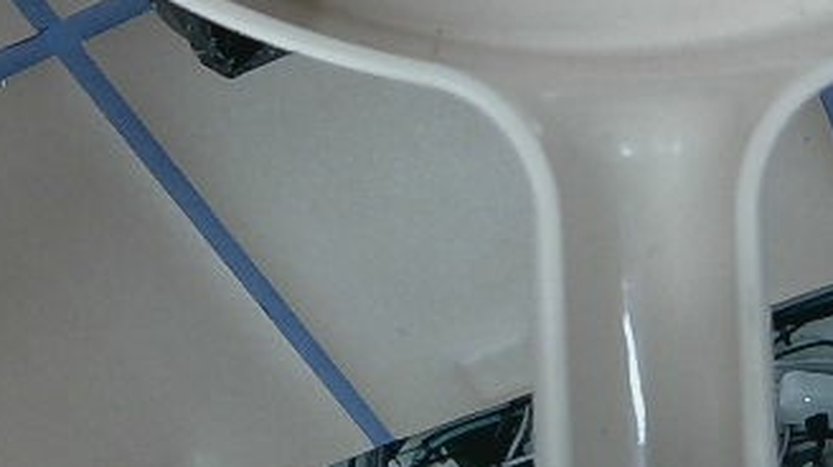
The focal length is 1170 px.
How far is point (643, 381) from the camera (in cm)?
14.2
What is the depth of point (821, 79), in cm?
15.3
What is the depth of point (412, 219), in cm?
45.9
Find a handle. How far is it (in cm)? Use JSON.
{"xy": [653, 414], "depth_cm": 14.1}
